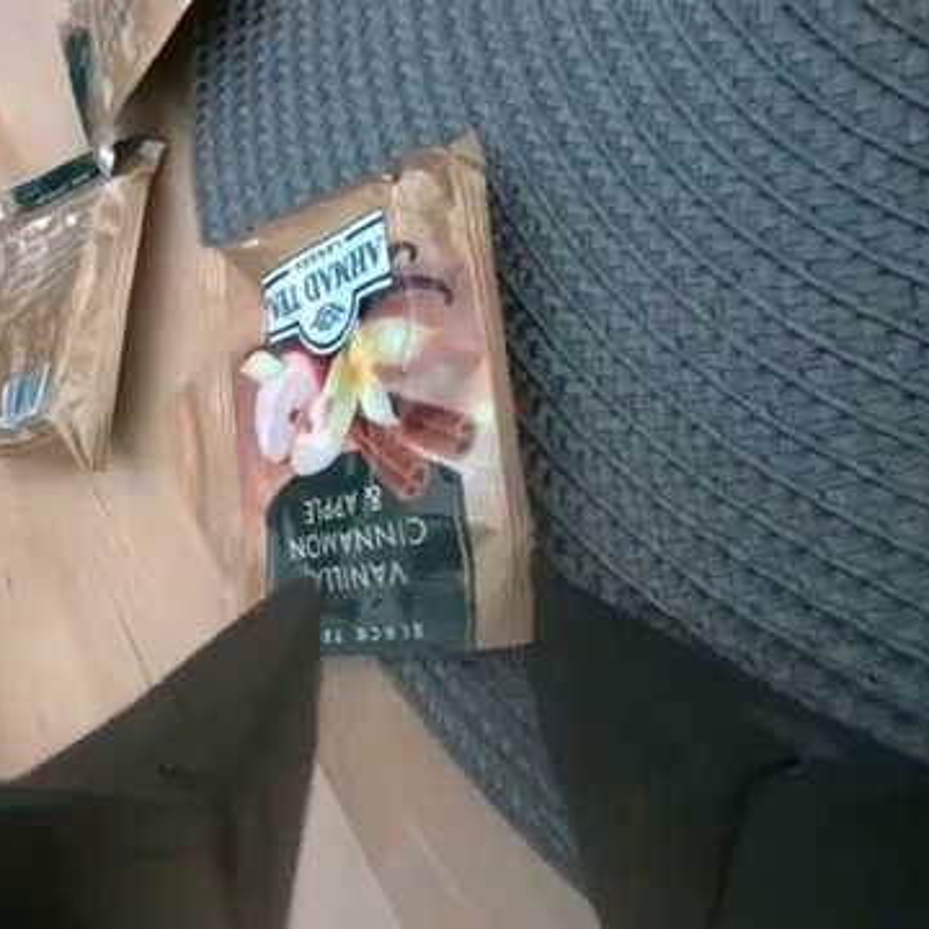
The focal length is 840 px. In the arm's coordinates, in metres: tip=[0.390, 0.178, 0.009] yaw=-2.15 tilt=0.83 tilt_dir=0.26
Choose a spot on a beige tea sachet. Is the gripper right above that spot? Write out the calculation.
Beige tea sachet: at (383, 414)
Spot straight below the gripper: (436, 613)
Error right in the image ≈ -0.007 m
Error up in the image ≈ 0.027 m
Image right, in the arm's axes = (cos(yaw), sin(yaw)) = (cos(-2.15), sin(-2.15)) = (-0.547, -0.837)
Image up, in the arm's axes = (-sin(yaw), cos(yaw)) = (0.837, -0.547)
Move = error right · image right + error up · image up = -0.007 · (-0.547, -0.837) + 0.027 · (0.837, -0.547) = (0.026, -0.009) m
Target = tip + move = (0.390, 0.178) + (0.026, -0.009) = (0.416, 0.169) m
Length of the move = √(0.026² + (-0.009)²) = 0.028 m
Lined up (within 0.02 m)? 0.028 ≥ 0.02, so no
